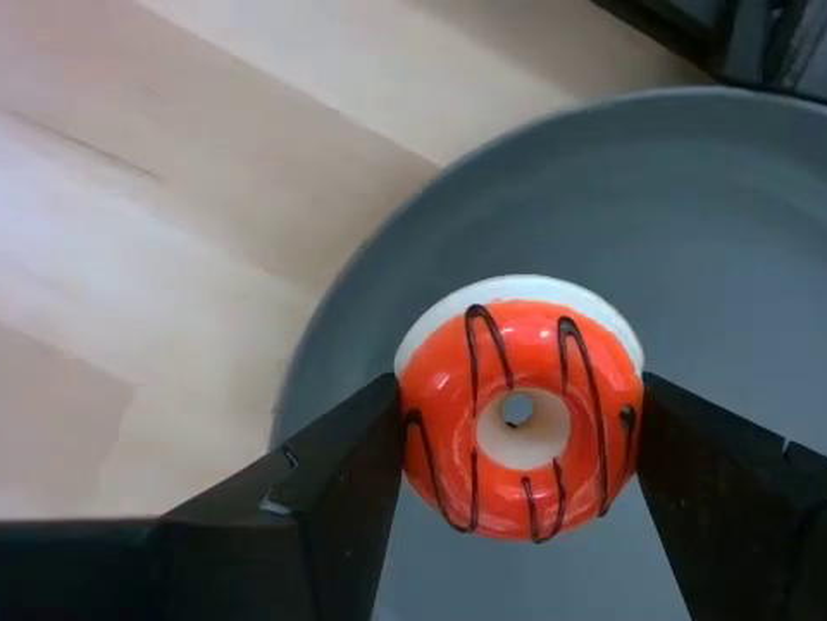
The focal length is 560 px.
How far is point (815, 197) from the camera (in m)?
0.137
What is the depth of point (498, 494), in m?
0.096
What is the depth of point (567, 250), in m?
0.142
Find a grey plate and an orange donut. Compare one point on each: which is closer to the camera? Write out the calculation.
Grey plate: at (808, 269), depth ≈ 14.4 cm
Orange donut: at (517, 480), depth ≈ 9.7 cm
Compare the depths: 9.7 < 14.4
Answer: orange donut
